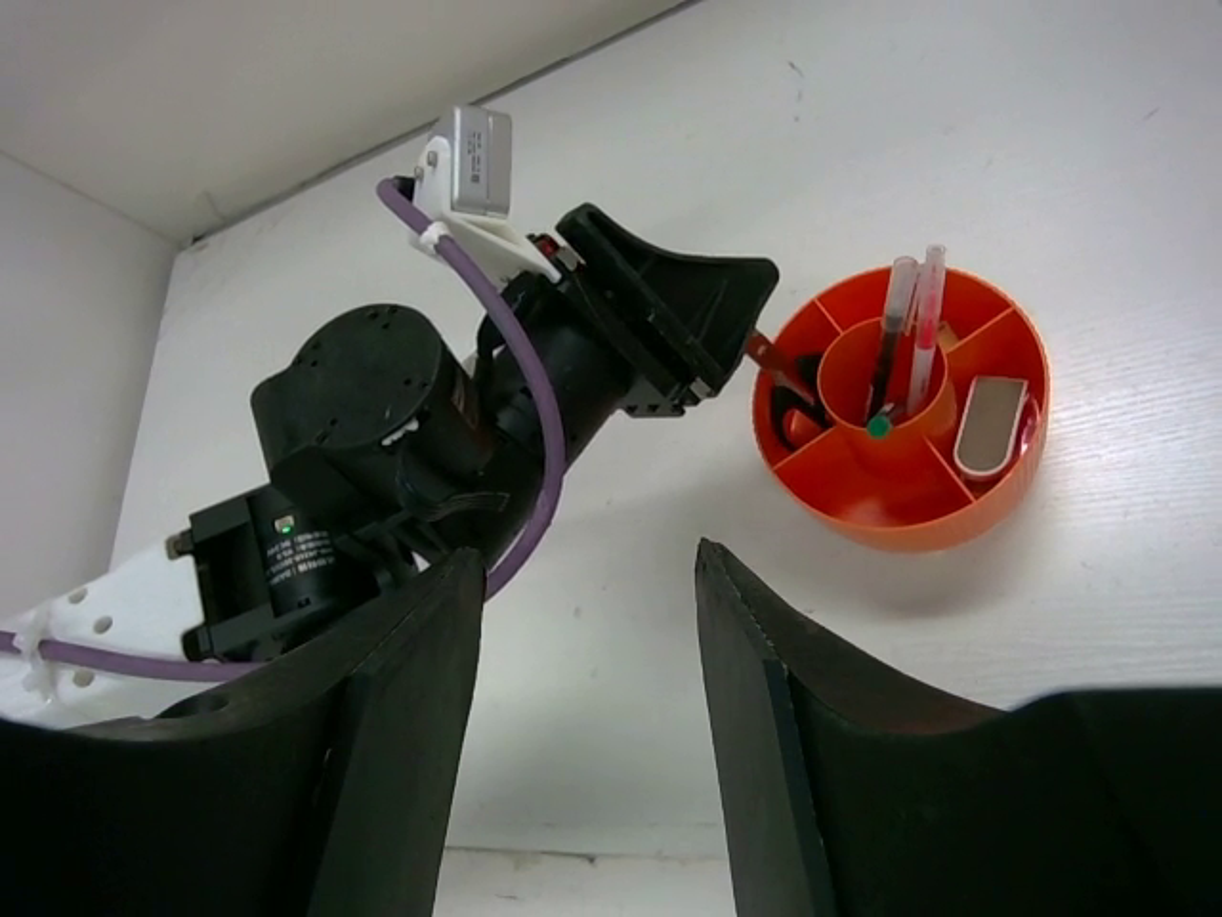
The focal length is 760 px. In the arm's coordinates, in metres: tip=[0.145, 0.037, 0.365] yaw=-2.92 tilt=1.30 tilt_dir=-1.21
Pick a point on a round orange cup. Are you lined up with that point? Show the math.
Round orange cup: at (888, 491)
Where the gripper would land if lowered straight down: (897, 697)
Error right in the image ≈ 0.018 m
Error up in the image ≈ 0.112 m
Image right, in the arm's axes = (cos(yaw), sin(yaw)) = (cos(-2.92), sin(-2.92)) = (-0.976, -0.220)
Image up, in the arm's axes = (-sin(yaw), cos(yaw)) = (0.220, -0.976)
Move = error right * image right + error up * image up = 0.018 * (-0.976, -0.220) + 0.112 * (0.220, -0.976) = (0.007, -0.113) m
Target = tip + move = (0.145, 0.037) + (0.007, -0.113) = (0.152, -0.076) m
Length of the move = sqrt(0.007^2 + (-0.113)^2) = 0.113 m
Lined up (within 0.02 m)? 0.113 >= 0.02, so no
